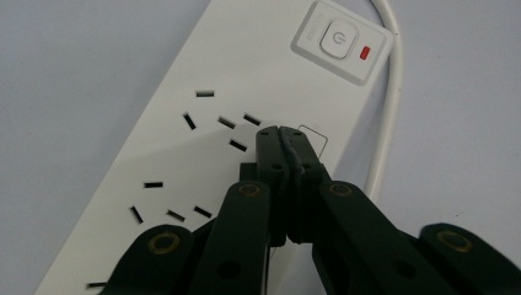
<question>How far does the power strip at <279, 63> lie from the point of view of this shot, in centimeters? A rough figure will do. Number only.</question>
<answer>12</answer>
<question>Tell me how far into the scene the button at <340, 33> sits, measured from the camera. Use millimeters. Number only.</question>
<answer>121</answer>
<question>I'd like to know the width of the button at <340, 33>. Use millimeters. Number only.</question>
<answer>13</answer>
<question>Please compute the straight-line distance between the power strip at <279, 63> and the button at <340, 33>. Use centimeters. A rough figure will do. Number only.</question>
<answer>3</answer>
